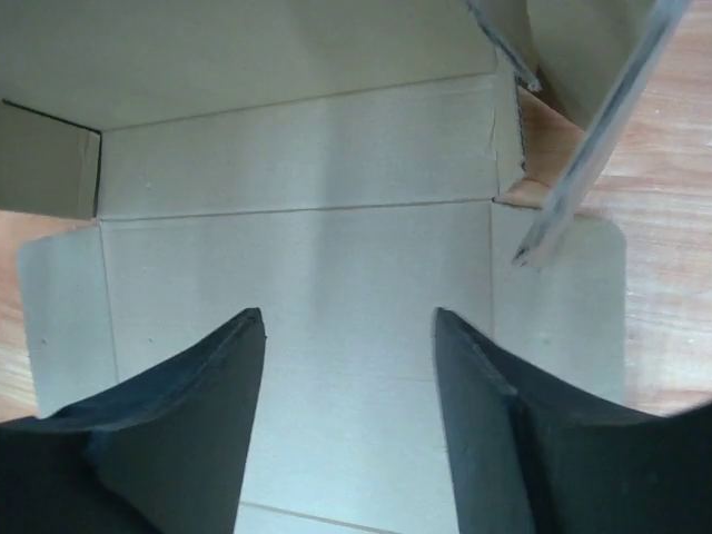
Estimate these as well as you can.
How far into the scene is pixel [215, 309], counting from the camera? 29.4 centimetres
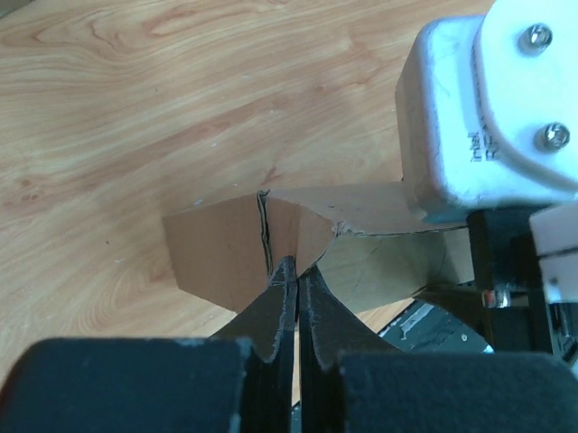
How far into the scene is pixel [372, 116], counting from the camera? 43.7 centimetres
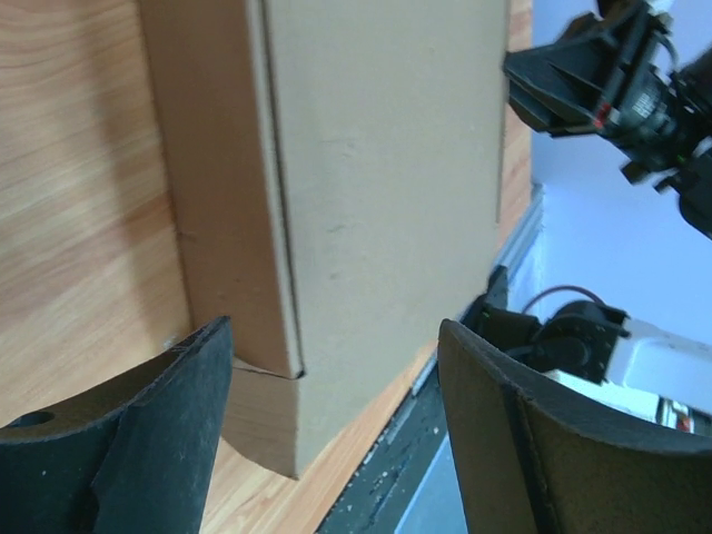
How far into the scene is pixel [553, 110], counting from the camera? 38.8 centimetres
